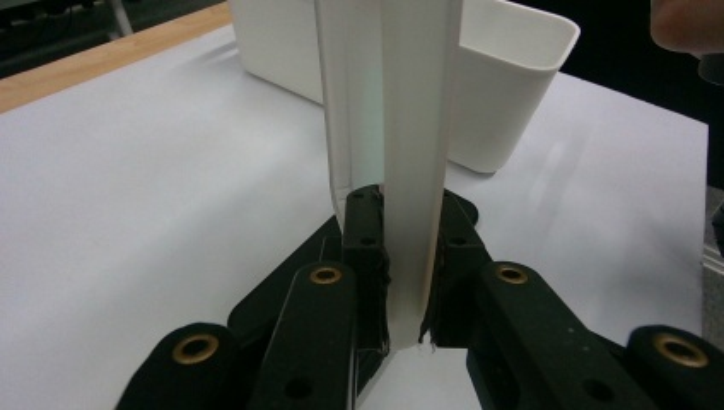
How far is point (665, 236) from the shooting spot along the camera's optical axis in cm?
26.8

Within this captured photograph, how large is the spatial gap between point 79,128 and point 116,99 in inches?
1.75

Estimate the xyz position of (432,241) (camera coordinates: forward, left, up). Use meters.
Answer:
(0.076, -0.015, -0.007)

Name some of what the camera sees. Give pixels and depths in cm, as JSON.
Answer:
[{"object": "case", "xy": [388, 154], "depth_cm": 6.6}]

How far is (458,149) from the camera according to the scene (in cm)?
28.1

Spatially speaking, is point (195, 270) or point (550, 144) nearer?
point (195, 270)

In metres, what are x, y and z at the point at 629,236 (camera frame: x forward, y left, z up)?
(0.265, -0.192, -0.022)

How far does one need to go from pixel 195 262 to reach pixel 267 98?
17.8cm

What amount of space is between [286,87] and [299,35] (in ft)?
0.20

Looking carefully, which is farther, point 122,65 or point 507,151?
point 122,65

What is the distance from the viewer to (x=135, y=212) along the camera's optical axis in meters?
0.24

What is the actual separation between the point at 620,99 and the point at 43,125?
54.1cm

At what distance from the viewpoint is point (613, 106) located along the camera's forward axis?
382 millimetres

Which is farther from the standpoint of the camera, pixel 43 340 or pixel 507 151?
pixel 507 151

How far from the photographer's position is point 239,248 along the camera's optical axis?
230 millimetres

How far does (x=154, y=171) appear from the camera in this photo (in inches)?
10.55

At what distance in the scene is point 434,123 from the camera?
6.2 cm

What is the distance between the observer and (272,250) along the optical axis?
230 mm
